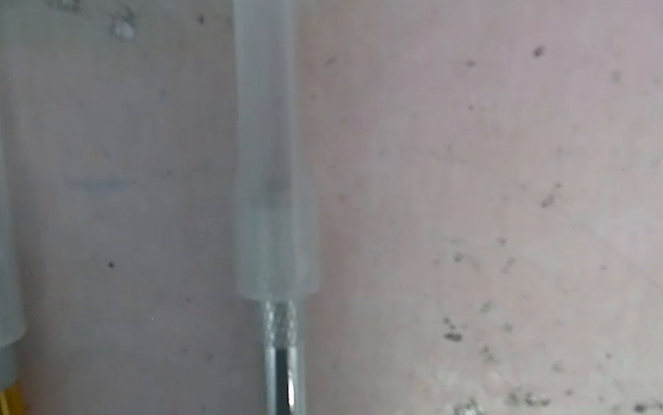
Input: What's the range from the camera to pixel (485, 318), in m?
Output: Approximately 0.086 m.
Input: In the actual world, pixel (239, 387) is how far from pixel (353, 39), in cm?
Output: Approximately 5.3 cm.
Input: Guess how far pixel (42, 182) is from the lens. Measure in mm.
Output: Approximately 72 mm.
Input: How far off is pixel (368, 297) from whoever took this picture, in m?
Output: Approximately 0.083 m.
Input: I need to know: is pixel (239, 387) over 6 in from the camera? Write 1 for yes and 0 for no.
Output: 0
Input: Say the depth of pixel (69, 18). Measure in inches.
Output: Approximately 2.7 in.
